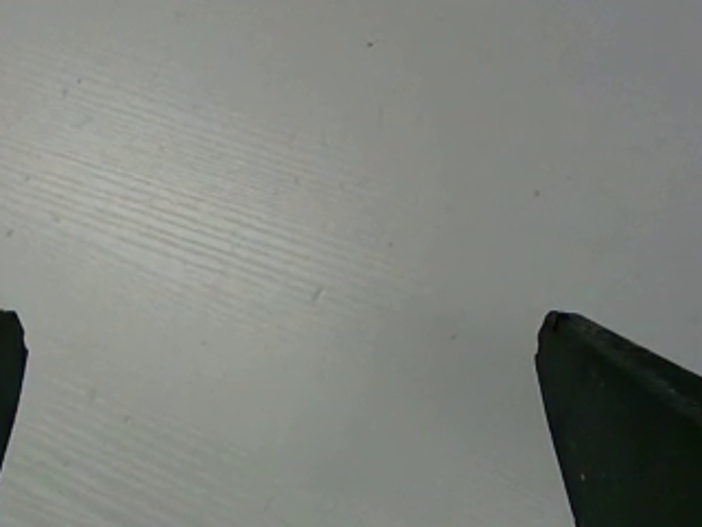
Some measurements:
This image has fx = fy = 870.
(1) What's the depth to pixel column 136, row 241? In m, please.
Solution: 0.340 m
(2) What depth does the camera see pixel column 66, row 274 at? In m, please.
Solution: 0.335 m
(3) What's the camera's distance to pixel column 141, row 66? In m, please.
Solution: 0.366 m
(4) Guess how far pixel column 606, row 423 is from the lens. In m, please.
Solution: 0.121 m
